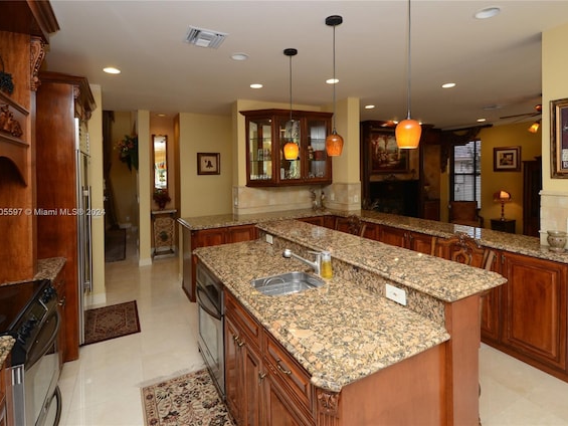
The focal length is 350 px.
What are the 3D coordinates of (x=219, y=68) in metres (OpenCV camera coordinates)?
(-0.64, -1.45, 3.55)

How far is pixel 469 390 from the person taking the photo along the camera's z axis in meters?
1.50

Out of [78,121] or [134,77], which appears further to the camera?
[134,77]

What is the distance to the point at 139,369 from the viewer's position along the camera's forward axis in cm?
288

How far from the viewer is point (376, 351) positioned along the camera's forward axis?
1.22 meters

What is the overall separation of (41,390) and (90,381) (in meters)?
0.92

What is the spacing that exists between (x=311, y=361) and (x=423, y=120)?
6.79 meters

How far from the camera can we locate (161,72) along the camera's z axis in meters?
3.68

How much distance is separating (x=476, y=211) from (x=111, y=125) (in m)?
8.91

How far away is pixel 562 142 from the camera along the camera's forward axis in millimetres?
2505

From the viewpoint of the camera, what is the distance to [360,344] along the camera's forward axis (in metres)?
1.27

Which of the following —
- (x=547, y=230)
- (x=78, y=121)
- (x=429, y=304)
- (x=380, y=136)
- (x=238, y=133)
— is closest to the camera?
(x=429, y=304)

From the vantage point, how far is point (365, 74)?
151 inches

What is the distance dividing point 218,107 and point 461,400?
4994mm

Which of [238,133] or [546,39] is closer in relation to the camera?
[546,39]

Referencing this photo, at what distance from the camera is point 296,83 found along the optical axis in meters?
4.17

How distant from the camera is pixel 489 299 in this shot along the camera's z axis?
2.95m

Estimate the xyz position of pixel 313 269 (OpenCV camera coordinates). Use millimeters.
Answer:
(189, 364, 2248)

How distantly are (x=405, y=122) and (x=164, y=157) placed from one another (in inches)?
242

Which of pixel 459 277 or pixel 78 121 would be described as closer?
pixel 459 277

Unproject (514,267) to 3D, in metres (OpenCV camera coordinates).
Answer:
(1.84, 0.44, 2.73)

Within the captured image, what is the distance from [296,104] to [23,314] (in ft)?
14.6

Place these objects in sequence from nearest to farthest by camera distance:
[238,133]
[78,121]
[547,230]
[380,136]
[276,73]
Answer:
1. [547,230]
2. [78,121]
3. [276,73]
4. [238,133]
5. [380,136]
